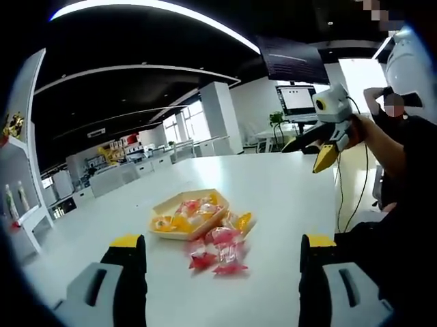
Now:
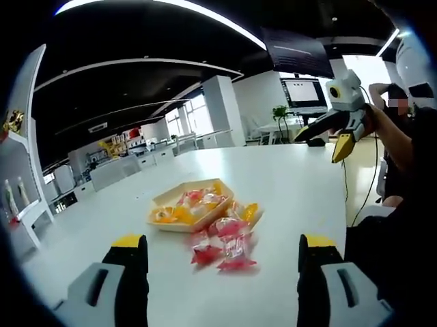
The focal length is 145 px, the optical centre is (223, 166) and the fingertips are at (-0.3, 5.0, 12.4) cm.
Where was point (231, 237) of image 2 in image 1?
[225, 245]
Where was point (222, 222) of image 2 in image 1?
[217, 231]
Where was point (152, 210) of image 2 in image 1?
[152, 219]
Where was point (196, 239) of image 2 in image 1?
[193, 246]
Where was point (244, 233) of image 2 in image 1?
[236, 241]
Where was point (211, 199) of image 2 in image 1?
[207, 209]
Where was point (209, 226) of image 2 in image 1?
[205, 234]
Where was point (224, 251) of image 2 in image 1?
[218, 257]
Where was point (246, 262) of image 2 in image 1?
[239, 267]
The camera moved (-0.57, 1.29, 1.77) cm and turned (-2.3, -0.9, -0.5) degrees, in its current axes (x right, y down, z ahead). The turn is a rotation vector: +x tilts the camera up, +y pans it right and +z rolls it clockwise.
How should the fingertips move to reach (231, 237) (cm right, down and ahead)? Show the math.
In image 1: (225, 245)
Lens distortion: too large to triangulate
Estimated depth ≈ 18.7 cm
Right of the camera ≈ 1.2 cm
Down from the camera ≈ 10.1 cm
Offset = (right, down, depth) - fingertips = (1.2, 10.1, 18.7) - (-0.3, 5.0, 12.4) = (1.5, 5.1, 6.3) cm
If I closed now, would that point be between the fingertips? no
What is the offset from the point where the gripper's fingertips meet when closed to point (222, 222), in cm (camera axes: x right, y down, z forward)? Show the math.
In image 1: (217, 231)
Lens distortion: small
Without the rotation = (217, 231) rotated by (2.3, 0.9, 0.5) degrees = (219, 224)
Shift in x = 219 - 222 = -3 px, too small to triangulate
Estimated depth ≈ 21.4 cm
Right of the camera ≈ 0.0 cm
Down from the camera ≈ 8.8 cm
Offset = (right, down, depth) - fingertips = (0.0, 8.8, 21.4) - (-0.3, 5.0, 12.4) = (0.3, 3.8, 9.0) cm
If I closed now, would that point be between the fingertips? no
